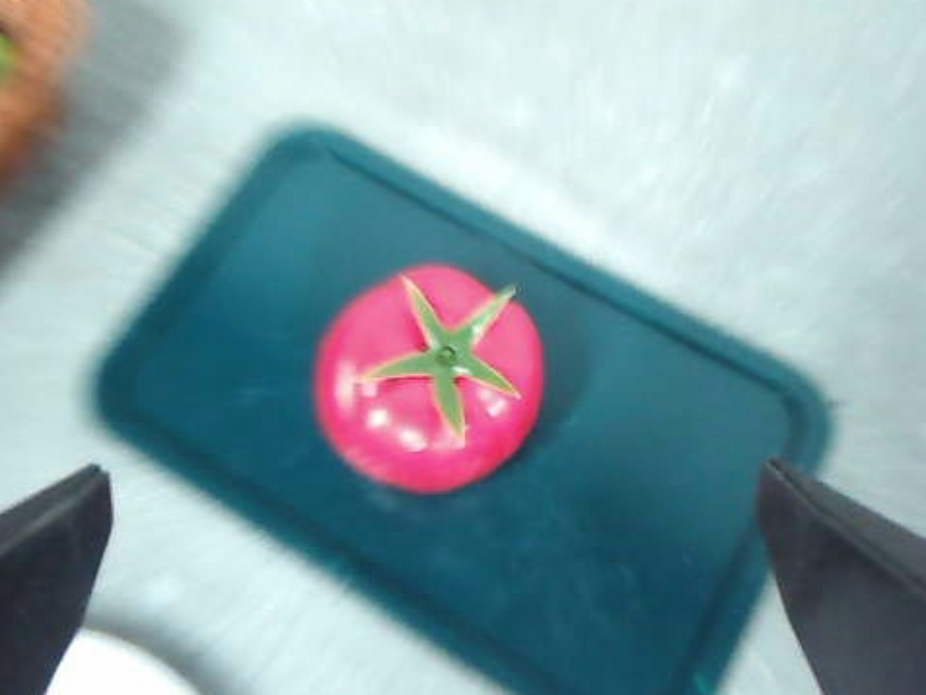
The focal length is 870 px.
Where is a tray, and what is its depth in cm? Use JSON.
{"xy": [650, 592], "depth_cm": 32.6}
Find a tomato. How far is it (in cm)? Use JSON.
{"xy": [428, 386], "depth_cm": 29.3}
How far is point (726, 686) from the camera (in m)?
0.317
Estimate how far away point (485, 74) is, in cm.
42.4
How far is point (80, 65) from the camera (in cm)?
43.3
